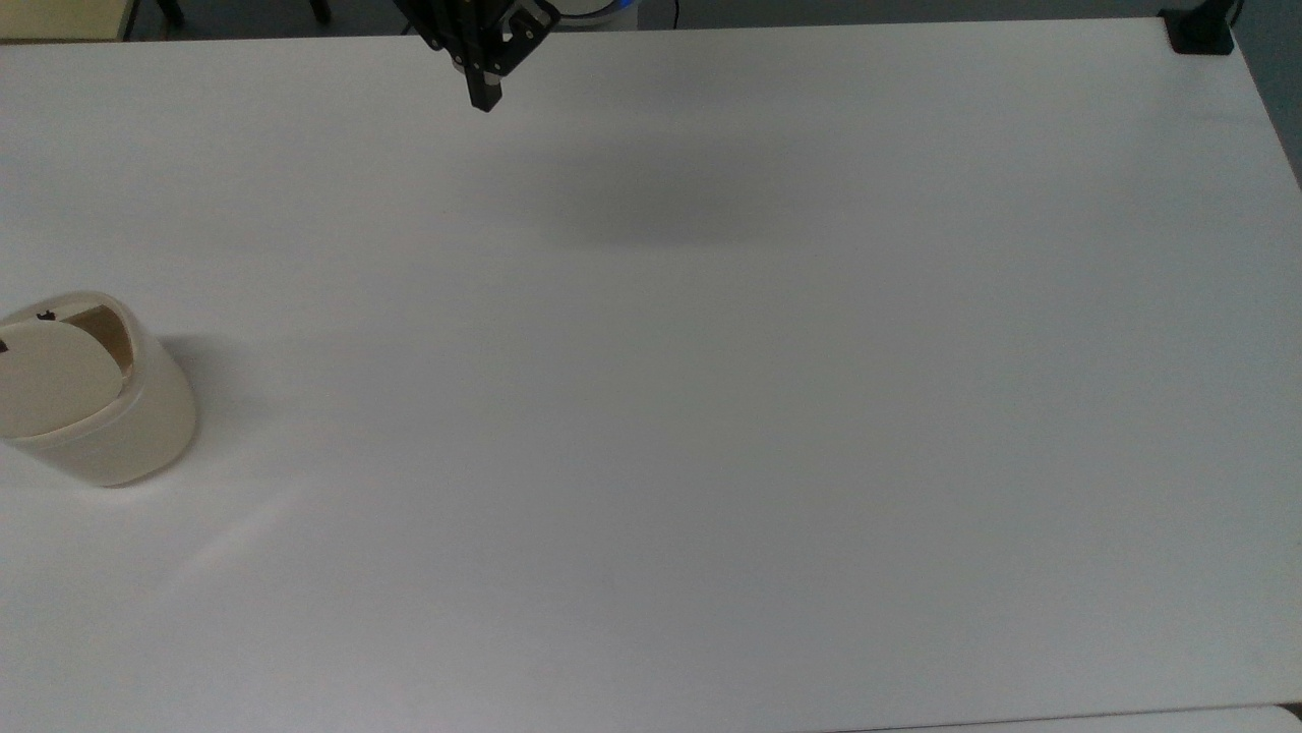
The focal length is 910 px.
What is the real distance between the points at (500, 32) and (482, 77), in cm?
3.5
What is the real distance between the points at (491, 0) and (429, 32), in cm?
7.1
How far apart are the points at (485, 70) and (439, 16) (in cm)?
4.6
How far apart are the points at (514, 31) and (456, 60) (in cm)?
6.6
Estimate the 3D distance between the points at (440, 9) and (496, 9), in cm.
4.2
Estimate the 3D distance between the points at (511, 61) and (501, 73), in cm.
1.7
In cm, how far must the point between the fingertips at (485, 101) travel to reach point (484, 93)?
1.8
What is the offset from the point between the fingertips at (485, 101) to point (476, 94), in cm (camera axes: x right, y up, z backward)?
-0.3, -0.1, 1.9
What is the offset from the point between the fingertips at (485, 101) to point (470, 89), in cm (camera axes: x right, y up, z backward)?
-0.7, 0.3, 2.0
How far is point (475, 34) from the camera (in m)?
0.586
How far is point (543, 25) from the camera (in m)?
0.572
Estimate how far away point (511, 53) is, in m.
0.592
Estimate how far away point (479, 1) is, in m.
0.570
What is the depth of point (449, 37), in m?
0.601
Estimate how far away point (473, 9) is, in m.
0.568
